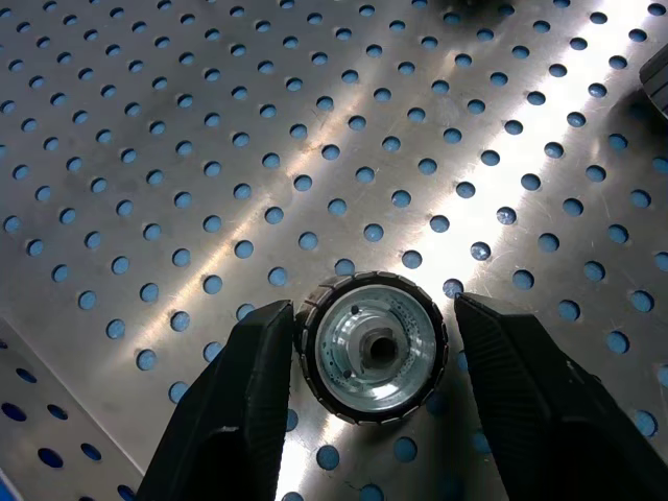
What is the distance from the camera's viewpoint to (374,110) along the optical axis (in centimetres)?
15.6

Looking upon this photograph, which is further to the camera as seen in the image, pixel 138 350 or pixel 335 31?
pixel 335 31

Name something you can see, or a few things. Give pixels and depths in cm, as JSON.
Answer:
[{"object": "metal roller", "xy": [371, 350], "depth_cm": 10.2}]

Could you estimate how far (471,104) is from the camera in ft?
0.504

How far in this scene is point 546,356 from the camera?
7.3 centimetres

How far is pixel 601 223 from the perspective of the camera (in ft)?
0.433

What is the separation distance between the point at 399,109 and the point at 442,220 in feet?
0.157

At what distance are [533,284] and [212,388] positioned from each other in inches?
4.04

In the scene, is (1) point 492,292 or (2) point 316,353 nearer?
(2) point 316,353

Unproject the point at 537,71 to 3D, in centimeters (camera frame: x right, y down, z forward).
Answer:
(7.7, -6.9, 15.3)

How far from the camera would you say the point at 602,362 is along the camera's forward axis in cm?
11.9

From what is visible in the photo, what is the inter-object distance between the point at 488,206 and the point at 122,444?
0.139 m

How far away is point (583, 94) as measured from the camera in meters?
0.148

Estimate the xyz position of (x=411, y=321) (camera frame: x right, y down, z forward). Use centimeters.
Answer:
(2.0, 1.8, 10.4)

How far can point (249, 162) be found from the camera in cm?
15.3

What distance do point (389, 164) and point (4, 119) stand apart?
162 mm

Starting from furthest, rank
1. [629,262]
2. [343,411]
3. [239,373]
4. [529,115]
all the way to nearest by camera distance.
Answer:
[529,115] → [629,262] → [343,411] → [239,373]

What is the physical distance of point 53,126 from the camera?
16.6 cm
